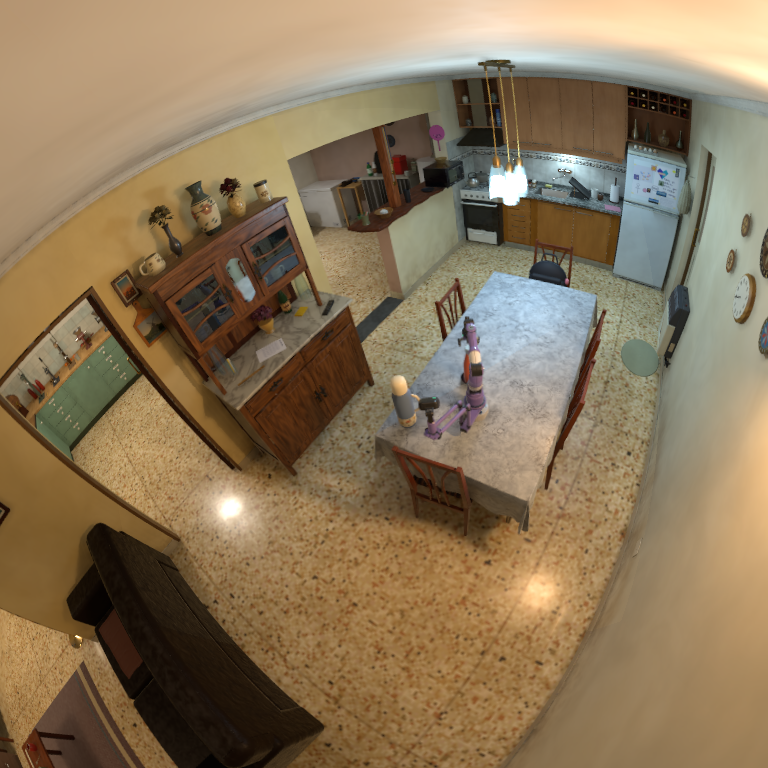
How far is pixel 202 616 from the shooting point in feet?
5.874

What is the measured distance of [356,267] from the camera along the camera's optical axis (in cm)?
488.2

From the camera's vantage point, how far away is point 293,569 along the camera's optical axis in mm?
2190

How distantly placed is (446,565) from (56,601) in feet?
9.972

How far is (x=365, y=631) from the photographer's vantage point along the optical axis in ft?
5.976

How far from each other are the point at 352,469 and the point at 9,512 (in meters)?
2.598

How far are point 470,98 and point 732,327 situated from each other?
4.051 m

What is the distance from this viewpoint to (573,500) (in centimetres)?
210.2

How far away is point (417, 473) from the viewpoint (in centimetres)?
193.3

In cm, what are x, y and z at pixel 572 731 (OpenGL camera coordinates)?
(78.9, -145.5, -78.9)

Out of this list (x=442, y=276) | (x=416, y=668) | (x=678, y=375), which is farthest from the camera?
(x=442, y=276)

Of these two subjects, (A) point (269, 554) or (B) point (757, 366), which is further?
(A) point (269, 554)

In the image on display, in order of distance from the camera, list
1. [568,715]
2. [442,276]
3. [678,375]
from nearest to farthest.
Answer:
[568,715], [678,375], [442,276]

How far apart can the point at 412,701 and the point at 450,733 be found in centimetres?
31.7

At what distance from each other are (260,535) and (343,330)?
170.7 cm

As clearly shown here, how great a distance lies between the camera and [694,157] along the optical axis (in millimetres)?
1930

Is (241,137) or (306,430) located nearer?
(241,137)

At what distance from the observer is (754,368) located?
798mm

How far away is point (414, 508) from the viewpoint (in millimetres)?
2197

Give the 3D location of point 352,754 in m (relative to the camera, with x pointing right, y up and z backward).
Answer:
(-0.187, -2.203, -1.242)

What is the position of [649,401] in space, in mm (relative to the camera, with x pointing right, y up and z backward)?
(2295, -151, -2431)

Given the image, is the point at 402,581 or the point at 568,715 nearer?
the point at 568,715

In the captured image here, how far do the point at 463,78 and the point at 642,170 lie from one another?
2408 millimetres
